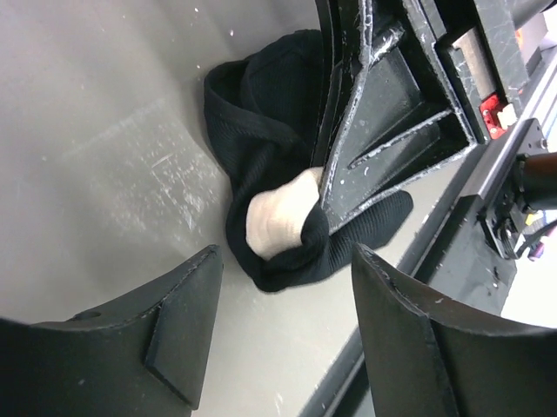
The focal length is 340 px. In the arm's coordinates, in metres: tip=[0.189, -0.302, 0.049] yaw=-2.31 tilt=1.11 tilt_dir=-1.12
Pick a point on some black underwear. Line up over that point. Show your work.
Black underwear: at (265, 130)
Spot straight below the gripper: (275, 252)
Gap right in the image ≈ -0.001 m
Gap up in the image ≈ 0.060 m
Image right, in the arm's axes = (cos(yaw), sin(yaw)) = (cos(-2.31), sin(-2.31)) = (-0.674, -0.739)
Image up, in the arm's axes = (-sin(yaw), cos(yaw)) = (0.739, -0.674)
Move = gap right · image right + gap up · image up = -0.001 · (-0.674, -0.739) + 0.060 · (0.739, -0.674) = (0.045, -0.040) m
New position = tip + move = (0.189, -0.302) + (0.045, -0.040) = (0.234, -0.342) m
Length of the move = √(0.045² + (-0.040)²) = 0.060 m
Lined up to begin with (within 0.02 m)? 0.060 ≥ 0.02, so no
